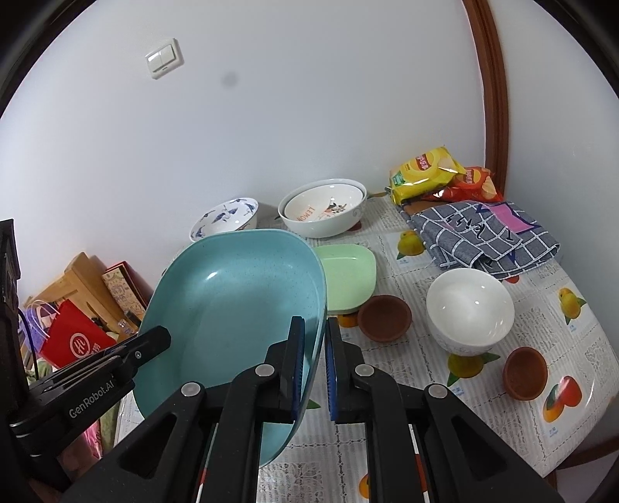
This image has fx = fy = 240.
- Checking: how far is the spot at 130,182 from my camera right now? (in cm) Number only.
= 50.4
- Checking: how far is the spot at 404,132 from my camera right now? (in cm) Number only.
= 50.1
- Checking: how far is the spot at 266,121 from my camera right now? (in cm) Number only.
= 46.9
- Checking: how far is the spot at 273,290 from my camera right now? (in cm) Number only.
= 15.3
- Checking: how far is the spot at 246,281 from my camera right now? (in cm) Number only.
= 16.5
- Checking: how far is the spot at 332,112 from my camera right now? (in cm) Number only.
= 46.7
